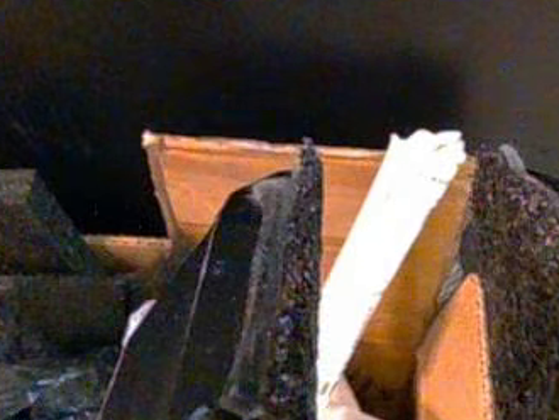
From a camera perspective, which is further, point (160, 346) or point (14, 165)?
point (14, 165)

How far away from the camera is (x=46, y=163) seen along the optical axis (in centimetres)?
39.9

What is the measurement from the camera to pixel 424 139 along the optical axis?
28.3 centimetres

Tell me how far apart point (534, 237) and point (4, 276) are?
1.146ft

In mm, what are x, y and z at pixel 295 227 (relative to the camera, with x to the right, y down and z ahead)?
(2, 2, 84)

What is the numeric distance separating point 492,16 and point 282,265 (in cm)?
23.0

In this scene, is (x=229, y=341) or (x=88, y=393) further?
(x=88, y=393)

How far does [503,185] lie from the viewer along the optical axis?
0.092 metres

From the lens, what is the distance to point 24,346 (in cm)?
39.8

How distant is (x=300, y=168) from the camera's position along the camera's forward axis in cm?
9.3

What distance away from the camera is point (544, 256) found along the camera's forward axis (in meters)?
0.078

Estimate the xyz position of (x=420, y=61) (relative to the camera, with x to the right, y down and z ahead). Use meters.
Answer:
(0.063, -0.065, 0.296)

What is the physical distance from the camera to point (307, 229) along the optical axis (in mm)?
91

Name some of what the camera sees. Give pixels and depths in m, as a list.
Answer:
- white strip (381, 214): 0.290 m

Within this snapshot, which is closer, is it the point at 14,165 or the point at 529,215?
the point at 529,215

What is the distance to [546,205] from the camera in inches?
3.09

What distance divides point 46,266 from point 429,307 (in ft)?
0.692

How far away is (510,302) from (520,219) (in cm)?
1.2
